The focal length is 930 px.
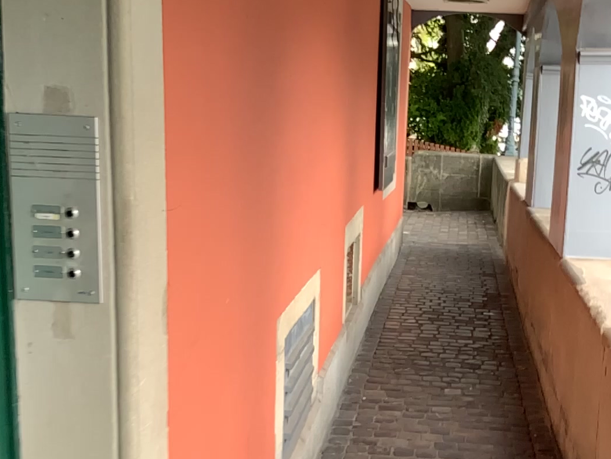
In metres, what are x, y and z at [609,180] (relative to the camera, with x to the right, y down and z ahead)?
(1.36, -0.22, 4.08)

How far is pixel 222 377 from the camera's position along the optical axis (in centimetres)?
200

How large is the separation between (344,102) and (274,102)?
174cm

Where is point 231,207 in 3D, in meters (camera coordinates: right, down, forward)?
(-0.16, -0.05, 2.06)

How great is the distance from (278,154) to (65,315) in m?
1.25

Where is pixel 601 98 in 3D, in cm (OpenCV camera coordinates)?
(133, -59, 415)

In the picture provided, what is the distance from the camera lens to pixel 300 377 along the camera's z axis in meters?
3.22

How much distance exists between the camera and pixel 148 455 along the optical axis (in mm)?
1547

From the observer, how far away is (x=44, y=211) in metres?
1.46

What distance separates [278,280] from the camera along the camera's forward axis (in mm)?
2730

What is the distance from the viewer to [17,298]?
147 centimetres

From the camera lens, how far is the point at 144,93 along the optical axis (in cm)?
148

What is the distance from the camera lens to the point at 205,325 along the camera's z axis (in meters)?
1.86

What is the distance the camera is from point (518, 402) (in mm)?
4309
